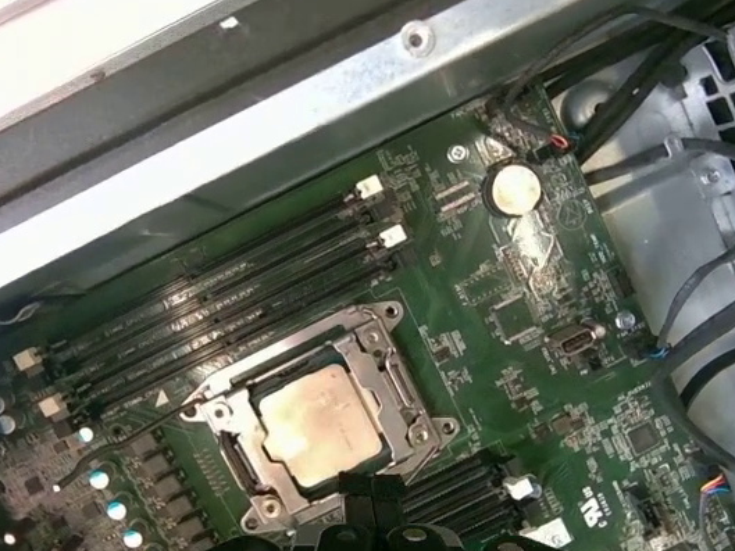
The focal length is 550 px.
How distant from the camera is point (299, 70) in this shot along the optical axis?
7.7cm

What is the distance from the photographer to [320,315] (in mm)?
229

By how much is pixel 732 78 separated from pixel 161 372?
0.259 meters

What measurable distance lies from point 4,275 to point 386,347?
0.167 m

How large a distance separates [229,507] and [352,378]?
0.260 feet

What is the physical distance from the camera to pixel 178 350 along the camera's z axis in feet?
0.738

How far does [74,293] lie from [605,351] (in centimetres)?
22.7

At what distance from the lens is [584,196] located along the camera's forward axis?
0.236 meters

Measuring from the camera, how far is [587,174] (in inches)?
9.78

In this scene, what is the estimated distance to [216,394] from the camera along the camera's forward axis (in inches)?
8.91

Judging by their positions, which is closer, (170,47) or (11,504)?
(170,47)

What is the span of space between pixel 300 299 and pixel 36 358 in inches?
4.15

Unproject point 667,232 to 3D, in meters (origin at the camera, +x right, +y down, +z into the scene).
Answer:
(0.136, -0.019, 0.255)

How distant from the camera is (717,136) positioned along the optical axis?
245 mm

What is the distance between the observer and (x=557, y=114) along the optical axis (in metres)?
0.249

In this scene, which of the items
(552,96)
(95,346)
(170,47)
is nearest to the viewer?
(170,47)

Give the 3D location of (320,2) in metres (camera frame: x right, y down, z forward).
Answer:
(-0.006, -0.037, 0.075)

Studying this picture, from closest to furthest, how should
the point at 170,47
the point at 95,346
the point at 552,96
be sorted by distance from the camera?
the point at 170,47 < the point at 95,346 < the point at 552,96

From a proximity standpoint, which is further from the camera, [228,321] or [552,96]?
[552,96]

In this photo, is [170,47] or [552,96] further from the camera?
[552,96]

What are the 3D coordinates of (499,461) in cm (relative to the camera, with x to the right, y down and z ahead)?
(5.4, 7.6, 22.6)

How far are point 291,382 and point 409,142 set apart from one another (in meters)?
0.110

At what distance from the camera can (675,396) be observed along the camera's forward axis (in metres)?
0.245
